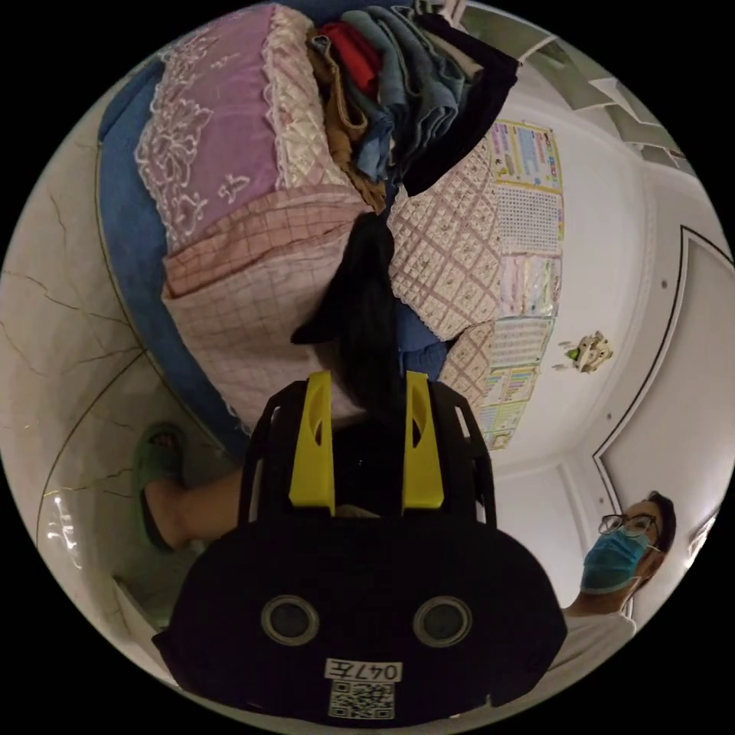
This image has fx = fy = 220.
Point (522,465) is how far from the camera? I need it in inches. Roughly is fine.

137

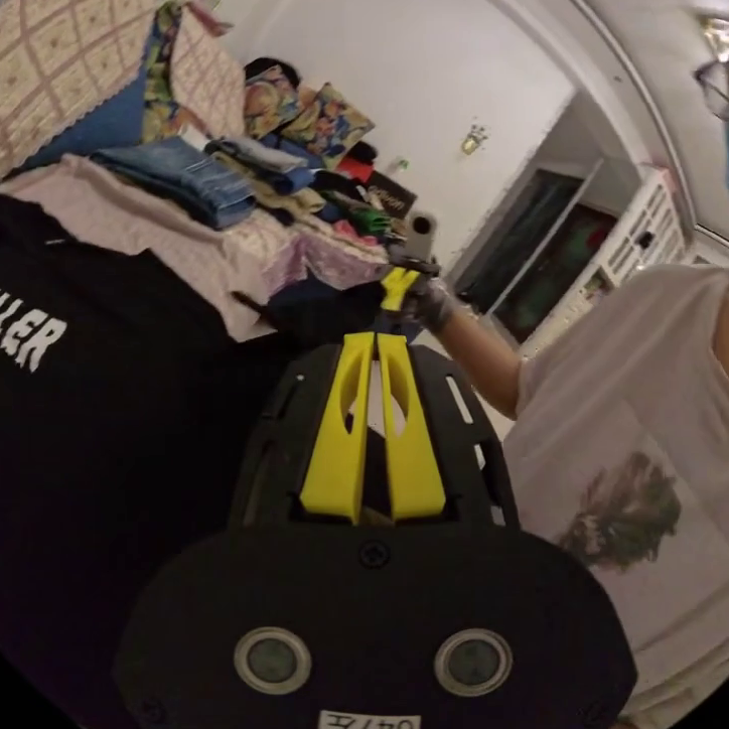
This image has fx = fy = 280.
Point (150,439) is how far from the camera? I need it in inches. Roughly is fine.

12

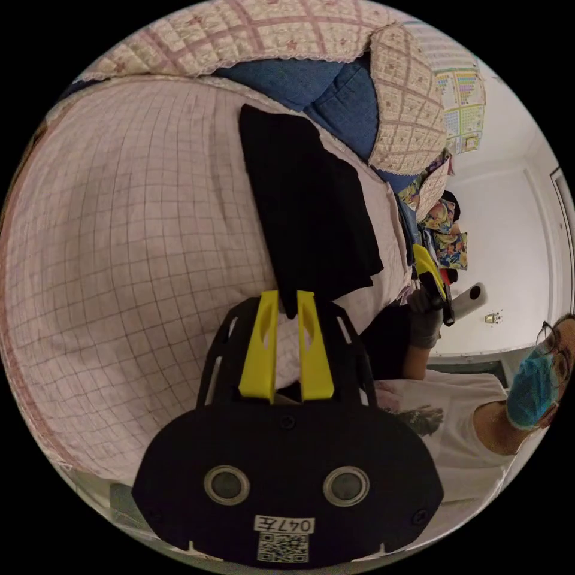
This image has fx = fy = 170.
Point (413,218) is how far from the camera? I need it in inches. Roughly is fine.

45

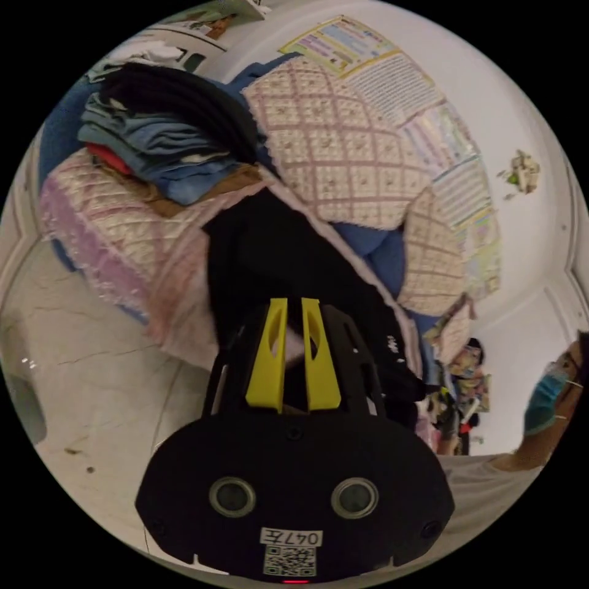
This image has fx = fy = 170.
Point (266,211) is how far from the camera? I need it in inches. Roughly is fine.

25

